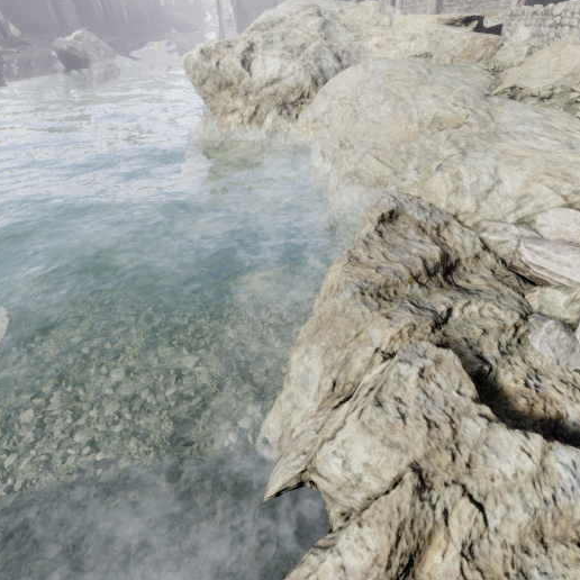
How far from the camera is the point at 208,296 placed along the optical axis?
6.50 m

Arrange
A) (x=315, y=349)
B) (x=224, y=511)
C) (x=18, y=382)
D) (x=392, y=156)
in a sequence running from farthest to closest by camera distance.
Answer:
(x=392, y=156)
(x=18, y=382)
(x=224, y=511)
(x=315, y=349)

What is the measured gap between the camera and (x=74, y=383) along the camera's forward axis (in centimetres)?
463

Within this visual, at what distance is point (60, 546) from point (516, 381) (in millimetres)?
4017

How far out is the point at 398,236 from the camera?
11.7 feet

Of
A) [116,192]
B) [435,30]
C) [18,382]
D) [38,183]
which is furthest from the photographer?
[38,183]

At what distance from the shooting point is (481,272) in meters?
3.74

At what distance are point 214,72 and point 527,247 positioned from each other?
9066mm

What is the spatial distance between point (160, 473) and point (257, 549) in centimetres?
127

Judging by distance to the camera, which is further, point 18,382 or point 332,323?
point 18,382

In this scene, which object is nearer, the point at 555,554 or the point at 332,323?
the point at 555,554

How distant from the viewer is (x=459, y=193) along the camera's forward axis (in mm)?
4216

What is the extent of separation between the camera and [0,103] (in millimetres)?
22559

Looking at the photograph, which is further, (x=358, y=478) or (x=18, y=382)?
(x=18, y=382)

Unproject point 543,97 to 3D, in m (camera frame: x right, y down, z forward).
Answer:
(4.21, -3.17, 6.04)

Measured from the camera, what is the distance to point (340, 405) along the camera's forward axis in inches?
91.4

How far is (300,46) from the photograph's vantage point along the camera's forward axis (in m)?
10.9

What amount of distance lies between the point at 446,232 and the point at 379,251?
107cm

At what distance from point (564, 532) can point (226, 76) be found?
10.8m

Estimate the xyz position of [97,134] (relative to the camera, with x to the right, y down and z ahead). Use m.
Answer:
(-7.88, -6.32, 15.43)

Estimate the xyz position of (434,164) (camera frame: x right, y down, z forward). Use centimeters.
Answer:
(187, -160, 470)

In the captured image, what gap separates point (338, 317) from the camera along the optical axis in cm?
285

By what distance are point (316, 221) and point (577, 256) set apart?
502 cm
